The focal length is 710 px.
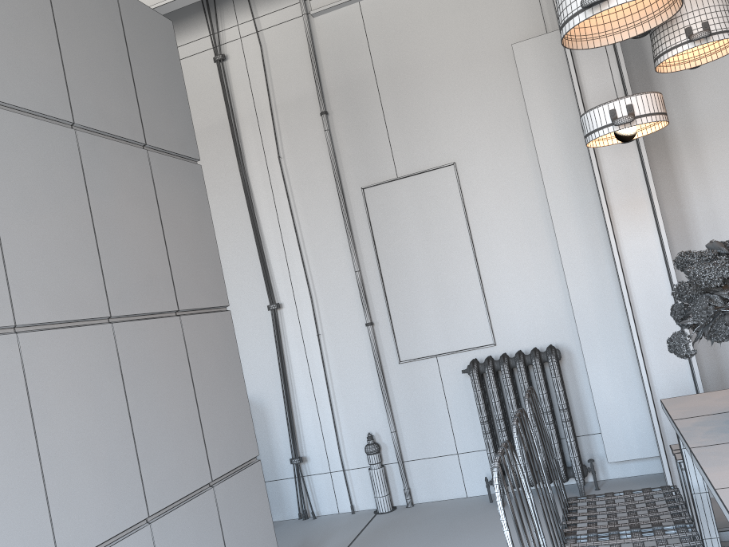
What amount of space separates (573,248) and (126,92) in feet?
9.58

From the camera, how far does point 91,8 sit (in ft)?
10.6

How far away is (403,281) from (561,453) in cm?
159

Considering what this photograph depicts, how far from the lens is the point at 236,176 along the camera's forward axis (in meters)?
5.59

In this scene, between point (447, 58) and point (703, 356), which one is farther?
point (447, 58)

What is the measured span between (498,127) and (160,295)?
2801 millimetres

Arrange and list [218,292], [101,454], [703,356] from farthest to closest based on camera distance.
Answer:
[703,356] > [218,292] > [101,454]

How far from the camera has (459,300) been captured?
506 cm

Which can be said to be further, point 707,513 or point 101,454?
point 707,513

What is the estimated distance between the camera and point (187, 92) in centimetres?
572

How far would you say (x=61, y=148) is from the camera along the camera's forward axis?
2812 mm

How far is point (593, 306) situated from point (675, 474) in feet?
3.72

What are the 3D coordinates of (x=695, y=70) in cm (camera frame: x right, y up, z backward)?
(208, 127, -446)

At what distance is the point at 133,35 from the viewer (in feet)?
11.6

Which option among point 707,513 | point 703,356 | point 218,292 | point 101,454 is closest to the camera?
point 101,454

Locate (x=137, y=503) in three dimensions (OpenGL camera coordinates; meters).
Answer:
(-0.89, -0.91, -2.77)

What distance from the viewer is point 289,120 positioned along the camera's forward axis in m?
5.46

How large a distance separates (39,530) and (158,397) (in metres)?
0.84

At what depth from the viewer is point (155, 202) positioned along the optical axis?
133 inches

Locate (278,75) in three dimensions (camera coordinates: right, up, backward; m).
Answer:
(-0.66, 1.54, -5.48)

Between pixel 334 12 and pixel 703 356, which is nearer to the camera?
pixel 703 356

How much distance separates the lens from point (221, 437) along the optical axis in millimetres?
3467

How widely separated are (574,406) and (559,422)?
0.15 metres
